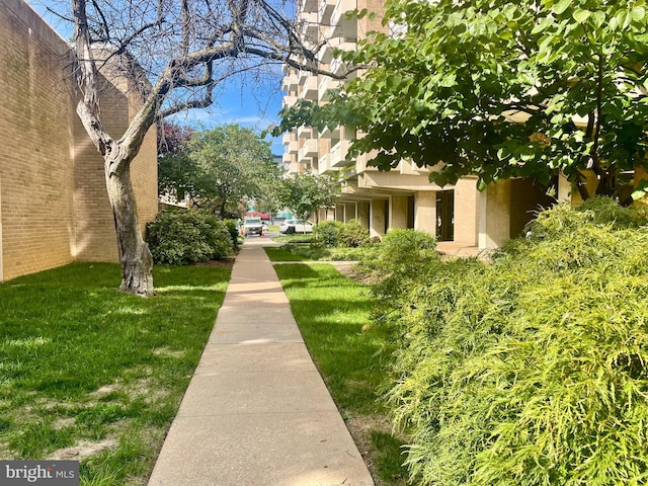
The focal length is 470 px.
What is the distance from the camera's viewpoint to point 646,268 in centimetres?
209

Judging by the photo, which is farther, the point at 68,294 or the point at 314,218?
the point at 314,218

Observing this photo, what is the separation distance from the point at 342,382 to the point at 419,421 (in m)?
2.28

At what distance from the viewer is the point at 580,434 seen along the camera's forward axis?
1.62 metres

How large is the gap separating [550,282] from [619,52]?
2210 millimetres

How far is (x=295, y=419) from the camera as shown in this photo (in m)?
3.82

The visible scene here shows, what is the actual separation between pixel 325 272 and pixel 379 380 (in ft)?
31.4

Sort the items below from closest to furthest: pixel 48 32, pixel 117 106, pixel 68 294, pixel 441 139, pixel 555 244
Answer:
pixel 555 244
pixel 441 139
pixel 68 294
pixel 48 32
pixel 117 106

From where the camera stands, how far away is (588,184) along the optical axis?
6242 millimetres

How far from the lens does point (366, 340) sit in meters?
6.23

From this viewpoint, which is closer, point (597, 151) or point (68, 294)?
point (597, 151)

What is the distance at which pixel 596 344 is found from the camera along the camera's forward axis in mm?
1676

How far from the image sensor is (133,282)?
939cm

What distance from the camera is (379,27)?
18250 mm

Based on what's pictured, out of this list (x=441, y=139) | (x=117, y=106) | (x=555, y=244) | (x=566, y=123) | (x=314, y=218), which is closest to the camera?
(x=555, y=244)

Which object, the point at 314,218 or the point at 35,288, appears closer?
the point at 35,288

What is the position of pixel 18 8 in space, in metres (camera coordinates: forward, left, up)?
(10.68, 7.00, 5.37)

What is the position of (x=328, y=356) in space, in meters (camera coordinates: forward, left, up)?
(5.55, -0.05, -1.36)

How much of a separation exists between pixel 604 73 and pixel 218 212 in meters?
25.0

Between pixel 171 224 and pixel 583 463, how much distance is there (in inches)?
645

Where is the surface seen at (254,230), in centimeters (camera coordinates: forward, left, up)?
(4922, 733, 134)

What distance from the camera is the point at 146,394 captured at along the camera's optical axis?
4.40 m

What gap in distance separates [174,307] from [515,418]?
740cm
